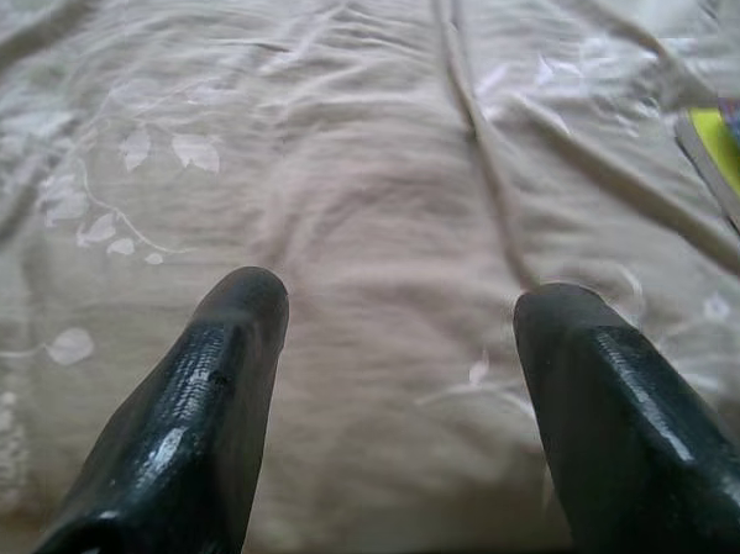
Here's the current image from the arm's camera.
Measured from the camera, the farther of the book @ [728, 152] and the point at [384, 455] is the book @ [728, 152].
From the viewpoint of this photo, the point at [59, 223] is 31.0 centimetres away.
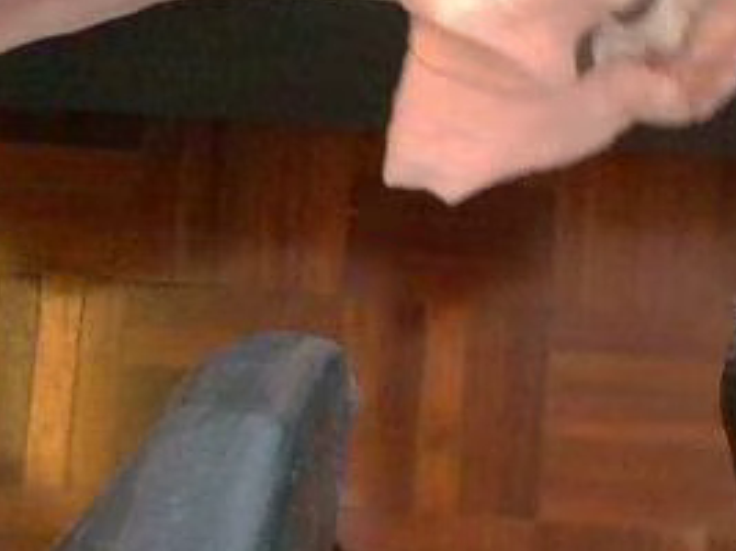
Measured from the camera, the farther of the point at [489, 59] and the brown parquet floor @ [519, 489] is the brown parquet floor @ [519, 489].
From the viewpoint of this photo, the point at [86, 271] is 70.9 centimetres away.
